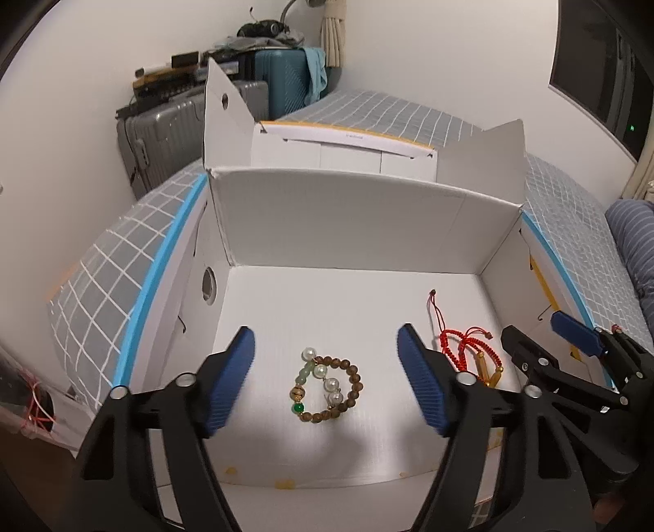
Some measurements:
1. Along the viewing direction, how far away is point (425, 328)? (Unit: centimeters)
24.2 cm
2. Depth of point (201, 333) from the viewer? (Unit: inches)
7.1 in
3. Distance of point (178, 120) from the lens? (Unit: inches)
16.8 in
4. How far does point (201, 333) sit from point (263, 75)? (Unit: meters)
0.849 m
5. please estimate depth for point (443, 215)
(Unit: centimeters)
22.8 cm
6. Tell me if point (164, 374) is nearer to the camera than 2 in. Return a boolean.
False
